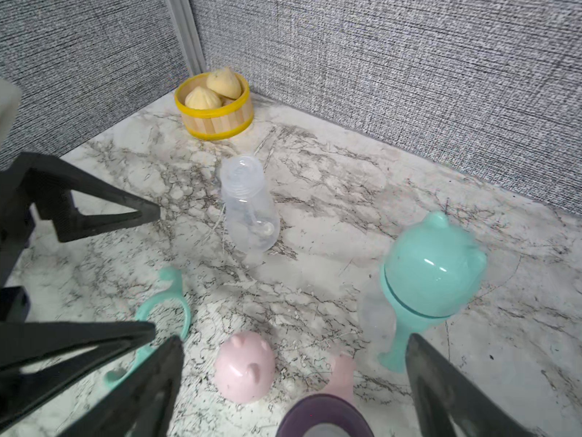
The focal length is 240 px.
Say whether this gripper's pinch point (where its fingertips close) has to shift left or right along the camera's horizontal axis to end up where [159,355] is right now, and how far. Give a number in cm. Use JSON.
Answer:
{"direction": "left", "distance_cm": 4.6}

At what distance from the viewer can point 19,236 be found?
15.9 centimetres

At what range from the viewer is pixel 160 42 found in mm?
659

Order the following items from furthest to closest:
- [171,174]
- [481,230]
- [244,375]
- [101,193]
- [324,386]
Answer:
[171,174]
[481,230]
[324,386]
[244,375]
[101,193]

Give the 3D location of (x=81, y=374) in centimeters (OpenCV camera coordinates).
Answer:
(-11.3, 7.9, 13.6)

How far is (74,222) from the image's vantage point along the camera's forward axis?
19.5 cm

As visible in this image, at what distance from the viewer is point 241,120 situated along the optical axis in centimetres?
54.3

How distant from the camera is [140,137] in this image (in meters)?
0.563

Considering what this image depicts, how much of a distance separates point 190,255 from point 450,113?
19.70 inches

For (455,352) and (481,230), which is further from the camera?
(481,230)

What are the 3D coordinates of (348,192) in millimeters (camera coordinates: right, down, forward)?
(107, -46, 453)

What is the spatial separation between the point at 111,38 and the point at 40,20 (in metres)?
0.123

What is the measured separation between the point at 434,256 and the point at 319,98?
497 mm

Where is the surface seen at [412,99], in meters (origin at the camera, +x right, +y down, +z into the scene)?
(0.232, -0.211, 0.455)

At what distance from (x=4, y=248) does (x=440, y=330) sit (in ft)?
1.368

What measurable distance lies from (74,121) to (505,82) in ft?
2.836

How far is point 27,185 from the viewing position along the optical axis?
162 mm

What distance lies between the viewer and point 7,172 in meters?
0.153

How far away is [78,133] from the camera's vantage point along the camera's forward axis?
0.592 m

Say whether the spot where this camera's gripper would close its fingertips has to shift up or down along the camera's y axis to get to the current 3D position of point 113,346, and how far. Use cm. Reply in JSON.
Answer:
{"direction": "down", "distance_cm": 1.9}

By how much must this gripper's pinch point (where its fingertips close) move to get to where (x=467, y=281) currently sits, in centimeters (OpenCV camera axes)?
(12.1, -0.8, 7.3)

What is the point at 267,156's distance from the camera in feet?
1.694

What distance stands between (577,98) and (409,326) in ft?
1.275

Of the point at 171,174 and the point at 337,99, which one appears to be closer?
the point at 171,174

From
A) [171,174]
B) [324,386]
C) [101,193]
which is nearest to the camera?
[101,193]

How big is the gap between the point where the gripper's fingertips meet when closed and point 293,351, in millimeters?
238

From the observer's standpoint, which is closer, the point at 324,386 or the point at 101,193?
the point at 101,193
